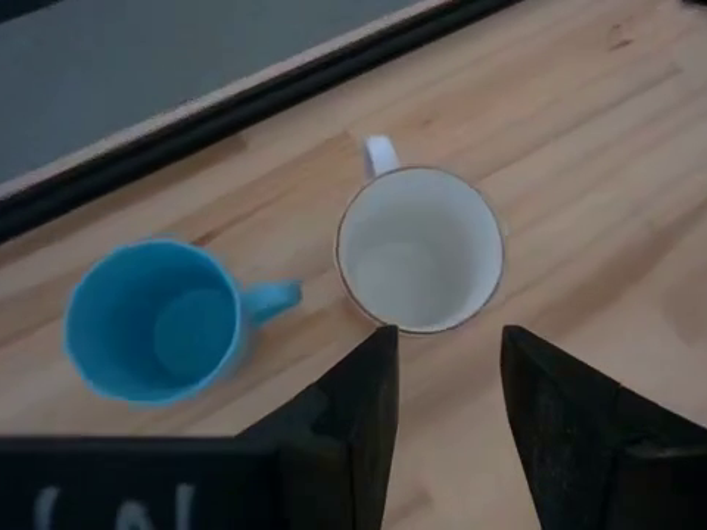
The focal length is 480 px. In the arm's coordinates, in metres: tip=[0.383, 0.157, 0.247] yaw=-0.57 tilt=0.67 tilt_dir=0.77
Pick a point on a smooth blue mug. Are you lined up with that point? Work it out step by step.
Smooth blue mug: at (161, 321)
Spot straight below the gripper: (367, 397)
Offset right in the image ≈ -0.146 m
Offset up in the image ≈ 0.049 m
Image right, in the arm's axes = (cos(yaw), sin(yaw)) = (cos(-0.57), sin(-0.57)) = (0.842, -0.540)
Image up, in the arm's axes = (-sin(yaw), cos(yaw)) = (0.540, 0.842)
Move = offset right × image right + offset up × image up = -0.146 × (0.842, -0.540) + 0.049 × (0.540, 0.842) = (-0.096, 0.120) m
Target = tip + move = (0.383, 0.157) + (-0.096, 0.120) = (0.287, 0.277) m
Length of the move = √((-0.096)² + 0.120²) = 0.154 m
Lined up (within 0.02 m)? 0.154 ≥ 0.02, so no
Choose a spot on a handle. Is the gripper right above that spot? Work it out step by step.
Handle: at (268, 299)
Spot straight below the gripper: (367, 397)
Offset right in the image ≈ -0.065 m
Offset up in the image ≈ 0.051 m
Image right, in the arm's axes = (cos(yaw), sin(yaw)) = (cos(-0.57), sin(-0.57)) = (0.842, -0.540)
Image up, in the arm's axes = (-sin(yaw), cos(yaw)) = (0.540, 0.842)
Move = offset right × image right + offset up × image up = -0.065 × (0.842, -0.540) + 0.051 × (0.540, 0.842) = (-0.027, 0.078) m
Target = tip + move = (0.383, 0.157) + (-0.027, 0.078) = (0.356, 0.235) m
Length of the move = √((-0.027)² + 0.078²) = 0.083 m
Lined up (within 0.02 m)? 0.083 ≥ 0.02, so no
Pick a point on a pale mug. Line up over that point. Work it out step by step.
Pale mug: at (419, 237)
Spot straight below the gripper: (367, 397)
Offset right in the image ≈ 0.019 m
Offset up in the image ≈ 0.086 m
Image right, in the arm's axes = (cos(yaw), sin(yaw)) = (cos(-0.57), sin(-0.57)) = (0.842, -0.540)
Image up, in the arm's axes = (-sin(yaw), cos(yaw)) = (0.540, 0.842)
Move = offset right × image right + offset up × image up = 0.019 × (0.842, -0.540) + 0.086 × (0.540, 0.842) = (0.062, 0.062) m
Target = tip + move = (0.383, 0.157) + (0.062, 0.062) = (0.445, 0.219) m
Length of the move = √(0.062² + 0.062²) = 0.088 m
Already lined up (within 0.02 m)? 0.088 ≥ 0.02, so no
